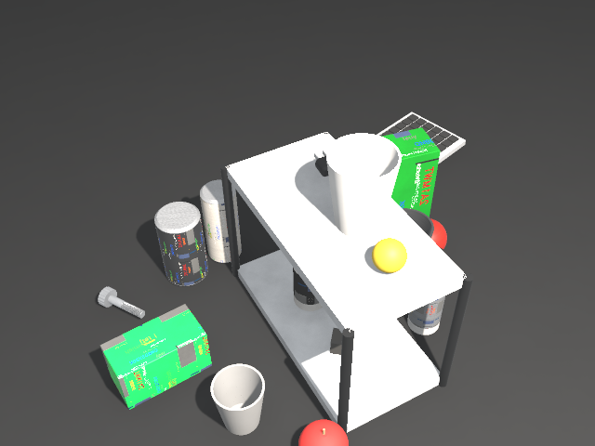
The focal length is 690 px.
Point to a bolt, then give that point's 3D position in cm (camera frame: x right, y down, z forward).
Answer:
(112, 298), at (-27.3, 11.2, 101.7)

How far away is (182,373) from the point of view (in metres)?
0.926

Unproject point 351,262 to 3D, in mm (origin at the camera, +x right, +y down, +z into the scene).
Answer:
(63, 46, 797)

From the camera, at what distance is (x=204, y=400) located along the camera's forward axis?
3.006 feet

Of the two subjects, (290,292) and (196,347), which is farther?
(290,292)

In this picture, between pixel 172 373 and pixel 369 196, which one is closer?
pixel 369 196

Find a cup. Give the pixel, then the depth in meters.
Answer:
(362, 195), 0.764 meters

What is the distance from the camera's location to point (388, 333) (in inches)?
38.27

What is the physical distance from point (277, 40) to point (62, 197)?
0.646 metres

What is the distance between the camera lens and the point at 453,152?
50.37 inches

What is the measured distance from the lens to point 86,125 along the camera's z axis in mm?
1358

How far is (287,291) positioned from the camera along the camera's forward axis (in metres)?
1.029

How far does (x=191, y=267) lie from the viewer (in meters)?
1.028

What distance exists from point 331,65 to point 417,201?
547mm

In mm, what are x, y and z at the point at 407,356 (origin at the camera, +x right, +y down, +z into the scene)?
(151, 182, 944)

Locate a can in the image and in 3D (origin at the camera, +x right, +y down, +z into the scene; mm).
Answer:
(181, 242), at (-166, 29, 989)

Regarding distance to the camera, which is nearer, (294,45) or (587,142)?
(587,142)

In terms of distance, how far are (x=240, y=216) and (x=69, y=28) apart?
2.593 ft

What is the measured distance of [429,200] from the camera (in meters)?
1.079

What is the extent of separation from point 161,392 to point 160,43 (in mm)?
929
